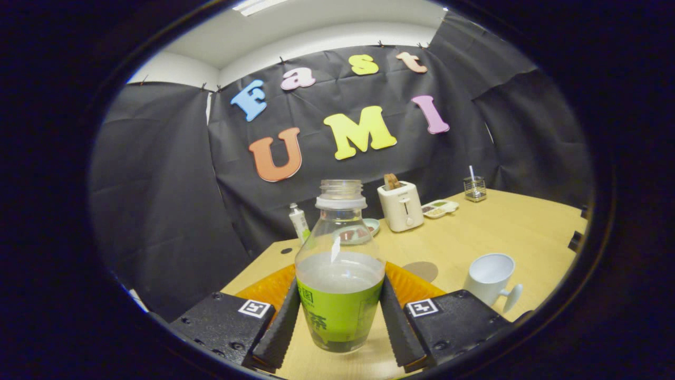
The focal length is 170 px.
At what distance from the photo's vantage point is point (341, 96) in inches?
33.23

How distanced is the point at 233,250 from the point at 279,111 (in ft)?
3.208

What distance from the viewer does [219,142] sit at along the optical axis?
2.689 feet

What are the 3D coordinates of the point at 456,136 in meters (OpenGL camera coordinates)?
(0.699, 0.395, -0.806)

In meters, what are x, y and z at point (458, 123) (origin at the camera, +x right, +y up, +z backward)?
(0.732, 0.508, -0.791)

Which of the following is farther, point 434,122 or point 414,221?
point 434,122

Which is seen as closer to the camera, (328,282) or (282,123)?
(328,282)

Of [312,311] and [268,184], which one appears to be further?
[268,184]

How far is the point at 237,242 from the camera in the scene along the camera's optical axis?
820 millimetres

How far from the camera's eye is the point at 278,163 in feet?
2.887

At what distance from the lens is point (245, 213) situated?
2.922 ft

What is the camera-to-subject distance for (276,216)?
2.933 ft

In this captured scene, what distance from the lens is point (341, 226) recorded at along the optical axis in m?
0.102

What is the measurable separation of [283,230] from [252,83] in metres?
1.198

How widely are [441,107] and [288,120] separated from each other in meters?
0.947

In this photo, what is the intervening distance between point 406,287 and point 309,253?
0.069 m

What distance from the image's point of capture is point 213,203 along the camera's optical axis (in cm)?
75.6
